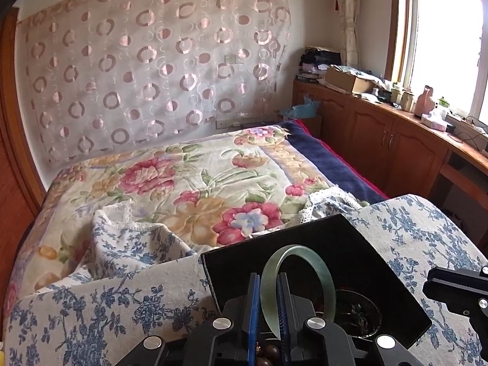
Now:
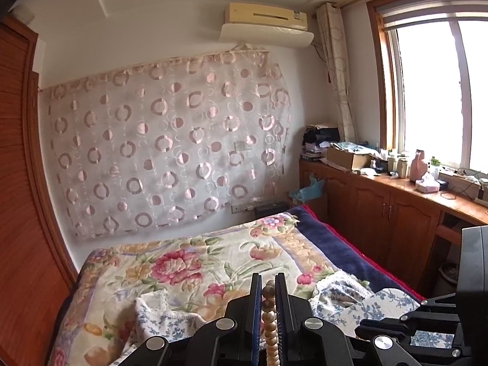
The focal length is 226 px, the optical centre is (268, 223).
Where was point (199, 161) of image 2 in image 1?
[185, 72]
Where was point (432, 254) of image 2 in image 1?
[432, 194]
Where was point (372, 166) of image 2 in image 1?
[374, 93]
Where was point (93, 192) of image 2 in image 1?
[67, 112]
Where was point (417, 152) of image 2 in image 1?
[426, 88]
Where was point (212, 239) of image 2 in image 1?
[191, 147]
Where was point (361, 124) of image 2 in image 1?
[366, 53]
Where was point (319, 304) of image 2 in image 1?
[312, 219]
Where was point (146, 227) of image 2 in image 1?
[123, 144]
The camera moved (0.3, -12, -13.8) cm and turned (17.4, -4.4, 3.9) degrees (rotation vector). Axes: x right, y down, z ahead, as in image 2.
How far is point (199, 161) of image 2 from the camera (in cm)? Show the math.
In image 1: (185, 72)
Lens distortion: too large to triangulate
Depth ≈ 185.2 cm
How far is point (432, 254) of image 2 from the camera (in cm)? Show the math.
In image 1: (432, 194)
Lens distortion: too large to triangulate
Depth ≈ 113.5 cm
